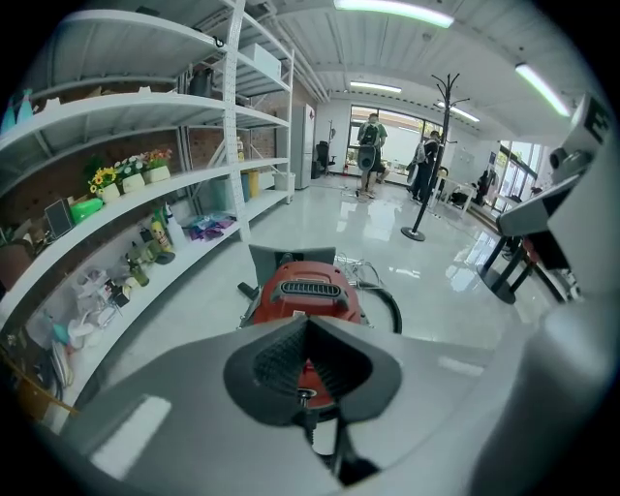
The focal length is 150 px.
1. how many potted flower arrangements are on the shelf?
three
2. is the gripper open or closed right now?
The dark fingers look closed, with their tips meeting.
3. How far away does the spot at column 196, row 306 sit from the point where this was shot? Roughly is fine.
623 mm
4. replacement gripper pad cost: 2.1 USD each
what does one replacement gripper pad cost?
One replacement gripper pad costs 2.1 USD.
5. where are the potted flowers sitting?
on the white shelf
